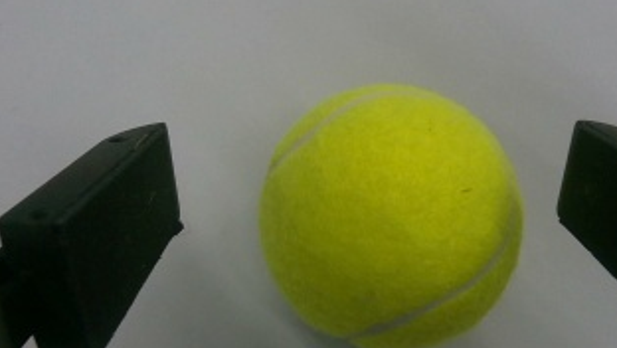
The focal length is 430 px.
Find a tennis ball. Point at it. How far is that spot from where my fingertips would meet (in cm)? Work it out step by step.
Where the fingertips would meet: pixel (371, 183), depth: about 11.2 cm
Tennis ball: pixel (392, 202), depth: about 8.6 cm
Ahead = object depth - fingertip depth = 8.6 - 11.2 = -2.6 cm
Right of the fingertips: about 0.2 cm
Down from the fingertips: about 0.2 cm
Distance = sqrt(ahead^2 + right^2 + down^2) = sqrt((-2.6)^2 + 0.2^2 + 0.2^2) = 2.6 cm
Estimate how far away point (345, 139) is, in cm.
9.1
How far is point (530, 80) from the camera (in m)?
0.165
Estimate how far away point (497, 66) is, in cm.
16.6
